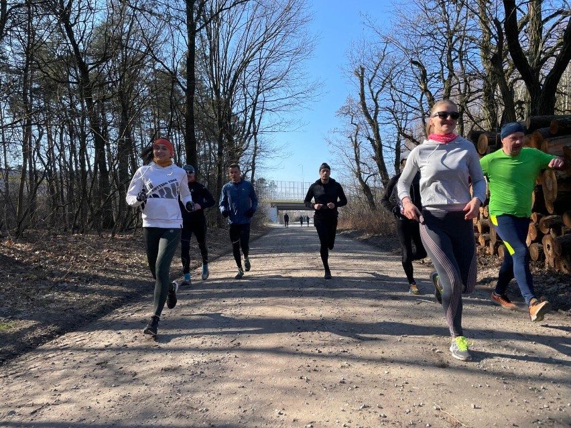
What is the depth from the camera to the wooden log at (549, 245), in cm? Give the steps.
Edges: (547, 234), (549, 257)
Real size parallel to the image plane ~ 36.7 cm
Size in the image = sqrt((549 - 547)**2 + (257 - 234)**2) = 23 px
Focal length ~ 410 px
Distance = focal length * real size / size in the image = 410 * 36.7 / 23 = 654.2 cm
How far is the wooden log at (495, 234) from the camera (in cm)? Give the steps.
Edges: (491, 224), (497, 241)
Real size parallel to the image plane ~ 35.9 cm
Size in the image = sqrt((497 - 491)**2 + (241 - 224)**2) = 18 px
Distance = focal length * real size / size in the image = 410 * 35.9 / 18 = 817.7 cm
